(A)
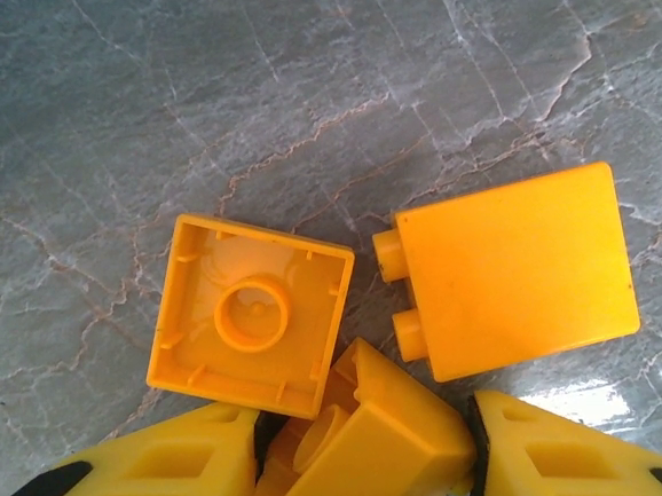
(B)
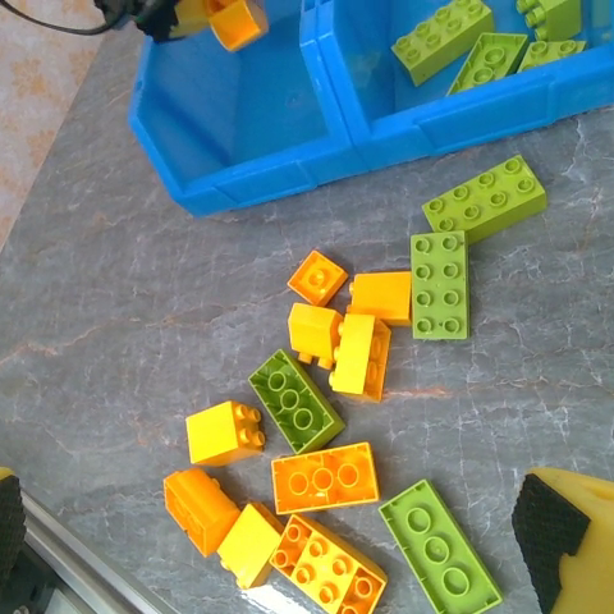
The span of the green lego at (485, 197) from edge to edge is 3.6 centimeters.
